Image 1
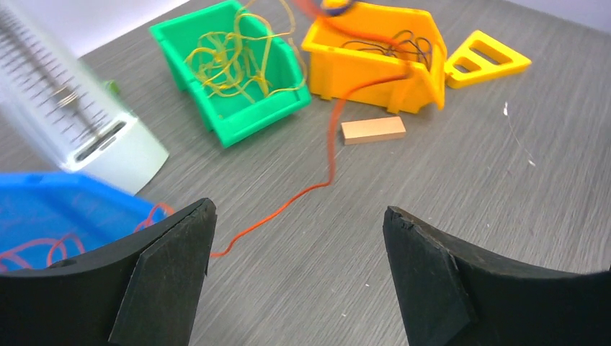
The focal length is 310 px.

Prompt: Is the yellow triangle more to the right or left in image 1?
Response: Right

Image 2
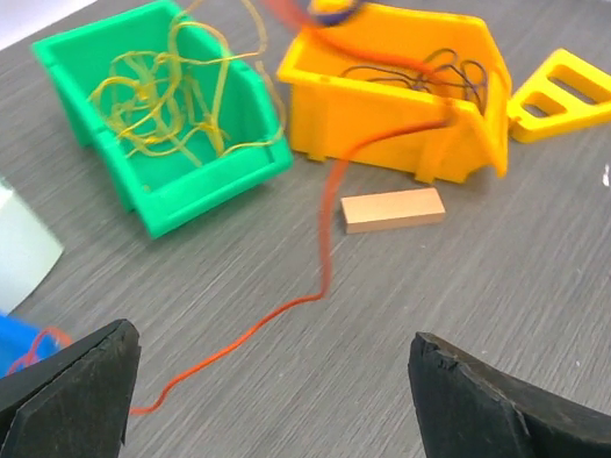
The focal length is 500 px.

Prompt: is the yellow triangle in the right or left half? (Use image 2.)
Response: Right

